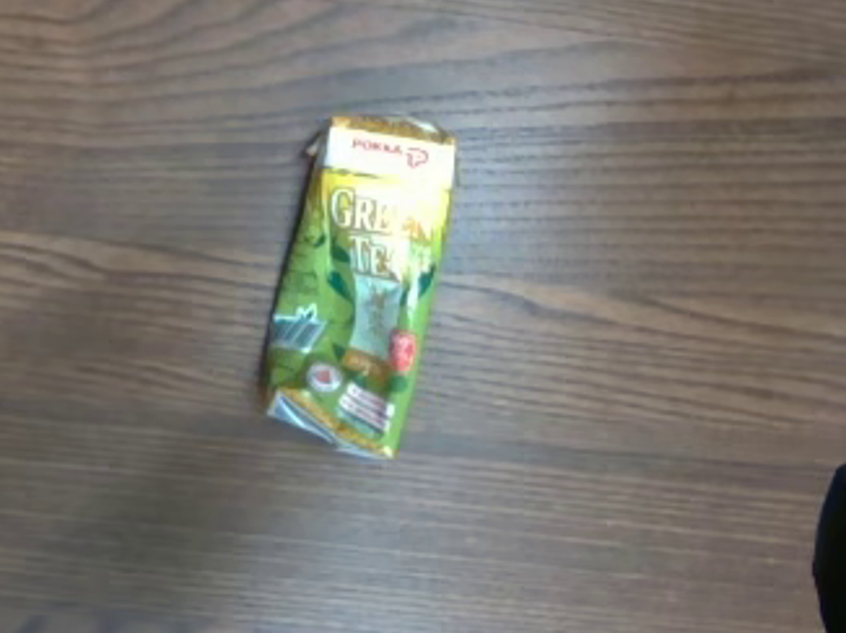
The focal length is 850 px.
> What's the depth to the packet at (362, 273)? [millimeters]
About 339 millimeters.
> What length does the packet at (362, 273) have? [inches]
I'd put the packet at (362, 273) at 5.2 inches.
